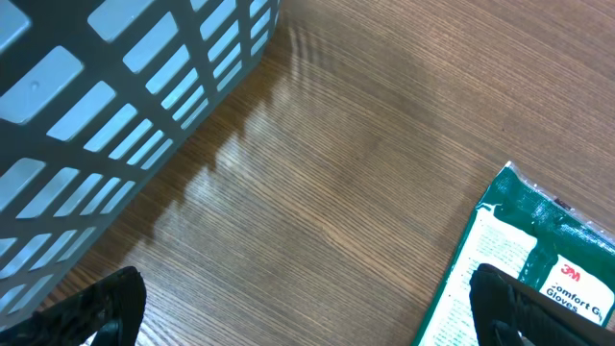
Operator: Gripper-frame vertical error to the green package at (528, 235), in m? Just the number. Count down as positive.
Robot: 0.087
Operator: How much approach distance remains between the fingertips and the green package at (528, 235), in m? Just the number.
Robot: 0.137
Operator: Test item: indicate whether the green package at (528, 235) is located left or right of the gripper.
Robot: right
